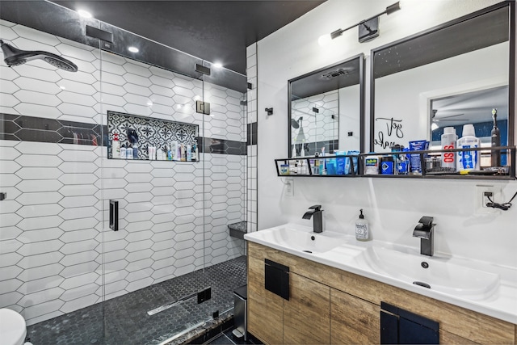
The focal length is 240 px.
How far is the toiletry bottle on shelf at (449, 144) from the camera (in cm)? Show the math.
Edges: (449, 126), (447, 170)
Physical size across the line of sight ≈ 21.0 cm
Size in the image = √((449 − 447)² + (170 − 126)²) = 44 px
Distance from the camera = focal length × physical size ÷ size in the image = 240 × 21.0 ÷ 44 = 114.5 cm
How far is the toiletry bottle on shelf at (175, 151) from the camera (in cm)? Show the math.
Edges: (175, 141), (175, 160)
Physical size across the line of sight ≈ 22.6 cm
Size in the image = 160 − 141 = 19 px
Distance from the camera = focal length × physical size ÷ size in the image = 240 × 22.6 ÷ 19 = 285.5 cm
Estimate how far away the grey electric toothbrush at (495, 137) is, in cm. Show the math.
Edges: (495, 108), (495, 167)
Physical size across the line of sight ≈ 26.2 cm
Size in the image = 167 − 108 = 59 px
Distance from the camera = focal length × physical size ÷ size in the image = 240 × 26.2 ÷ 59 = 106.6 cm
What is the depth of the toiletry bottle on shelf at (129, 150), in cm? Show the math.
Edges: (129, 143), (129, 159)
Physical size across the line of sight ≈ 16.2 cm
Size in the image = 159 − 143 = 16 px
Distance from the camera = focal length × physical size ÷ size in the image = 240 × 16.2 ÷ 16 = 243.0 cm
